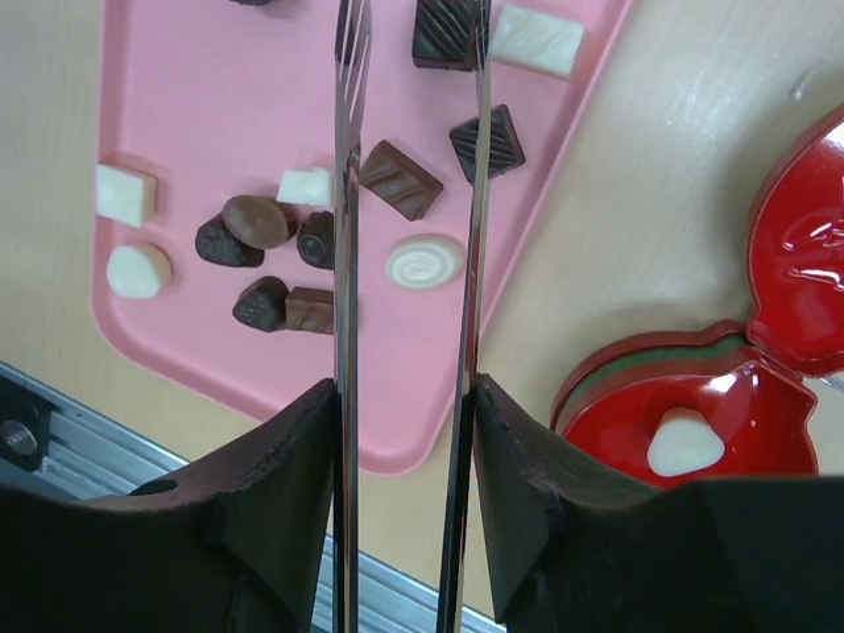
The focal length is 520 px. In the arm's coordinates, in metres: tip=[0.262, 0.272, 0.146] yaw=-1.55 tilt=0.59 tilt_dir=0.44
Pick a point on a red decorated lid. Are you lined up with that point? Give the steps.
Red decorated lid: pixel (795, 253)
Where the gripper would land: (476, 284)
Gap right in the picture ≈ 0.125 m
Gap up in the picture ≈ 0.024 m
Picture right, in the arm's axes = (cos(yaw), sin(yaw)) = (cos(-1.55), sin(-1.55)) = (0.021, -1.000)
Picture up, in the arm's axes = (-sin(yaw), cos(yaw)) = (1.000, 0.021)
Move = gap right * picture right + gap up * picture up = 0.125 * (0.021, -1.000) + 0.024 * (1.000, 0.021) = (0.027, -0.124) m
Target = tip + move = (0.262, 0.272) + (0.027, -0.124) = (0.289, 0.148) m
Distance to move = sqrt(0.027^2 + (-0.124)^2) = 0.127 m
Lined up (within 0.02 m)? 0.127 >= 0.02, so no
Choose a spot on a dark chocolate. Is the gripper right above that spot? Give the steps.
Dark chocolate: pixel (259, 309)
Where the gripper would land: (476, 284)
Gap right in the picture ≈ -0.109 m
Gap up in the picture ≈ -0.015 m
Picture right, in the arm's axes = (cos(yaw), sin(yaw)) = (cos(-1.55), sin(-1.55)) = (0.021, -1.000)
Picture up, in the arm's axes = (-sin(yaw), cos(yaw)) = (1.000, 0.021)
Move = gap right * picture right + gap up * picture up = -0.109 * (0.021, -1.000) + (-0.015) * (1.000, 0.021) = (-0.017, 0.109) m
Target = tip + move = (0.262, 0.272) + (-0.017, 0.109) = (0.245, 0.381) m
Distance to move = sqrt((-0.017)^2 + 0.109^2) = 0.110 m
Lined up (within 0.02 m)? 0.110 >= 0.02, so no
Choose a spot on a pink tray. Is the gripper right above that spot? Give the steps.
Pink tray: pixel (218, 89)
Where the gripper would land: (476, 284)
Gap right in the picture ≈ -0.123 m
Gap up in the picture ≈ 0.091 m
Picture right, in the arm's axes = (cos(yaw), sin(yaw)) = (cos(-1.55), sin(-1.55)) = (0.021, -1.000)
Picture up, in the arm's axes = (-sin(yaw), cos(yaw)) = (1.000, 0.021)
Move = gap right * picture right + gap up * picture up = -0.123 * (0.021, -1.000) + 0.091 * (1.000, 0.021) = (0.088, 0.125) m
Target = tip + move = (0.262, 0.272) + (0.088, 0.125) = (0.350, 0.397) m
Distance to move = sqrt(0.088^2 + 0.125^2) = 0.153 m
Lined up (within 0.02 m)? 0.153 >= 0.02, so no
